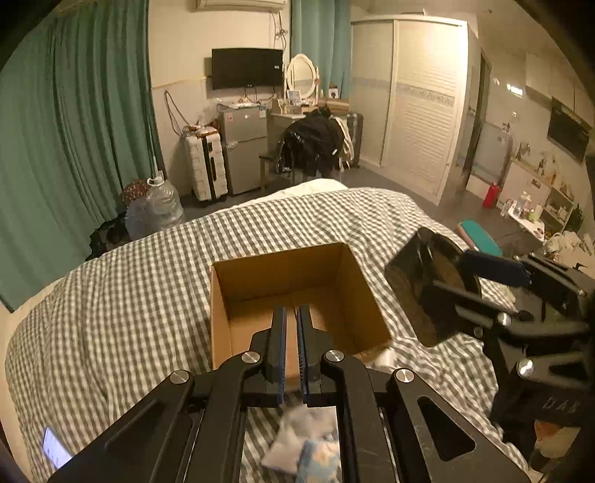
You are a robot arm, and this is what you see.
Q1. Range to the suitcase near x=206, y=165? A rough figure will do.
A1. I'd estimate 1.71 m.

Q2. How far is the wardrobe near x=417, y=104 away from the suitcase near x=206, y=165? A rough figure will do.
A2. Best guess: 2.16 m.

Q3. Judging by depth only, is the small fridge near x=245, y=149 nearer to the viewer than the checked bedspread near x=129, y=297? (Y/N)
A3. N

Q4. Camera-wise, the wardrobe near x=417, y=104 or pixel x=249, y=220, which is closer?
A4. Pixel x=249, y=220, it seems.

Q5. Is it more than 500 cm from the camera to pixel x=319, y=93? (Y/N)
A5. N

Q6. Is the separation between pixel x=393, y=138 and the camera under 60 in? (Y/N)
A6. N

